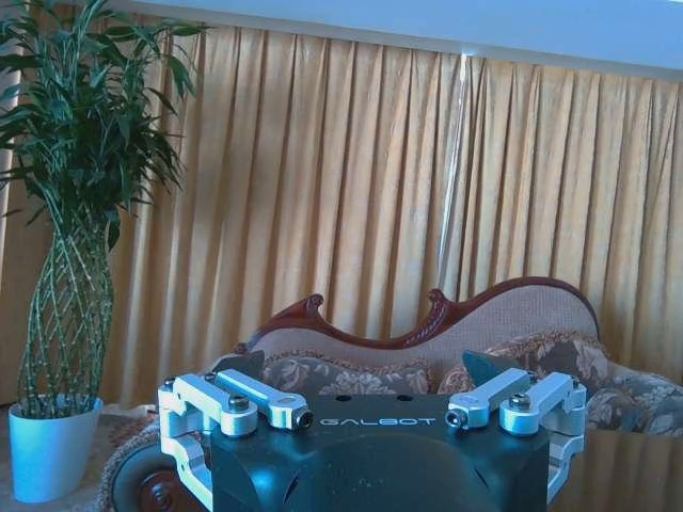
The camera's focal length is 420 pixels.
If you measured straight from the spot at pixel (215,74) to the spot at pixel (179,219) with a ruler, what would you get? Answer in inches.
Just about 34.1 in.
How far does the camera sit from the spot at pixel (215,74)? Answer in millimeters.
Maybe 2426 mm.
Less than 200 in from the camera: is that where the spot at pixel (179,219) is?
Yes
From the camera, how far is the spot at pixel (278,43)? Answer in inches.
Maybe 96.1 in.
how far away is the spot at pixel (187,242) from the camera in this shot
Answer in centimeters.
Maybe 243.4 cm.
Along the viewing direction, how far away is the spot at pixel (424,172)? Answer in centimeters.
The spot at pixel (424,172) sits about 247.4 cm away.
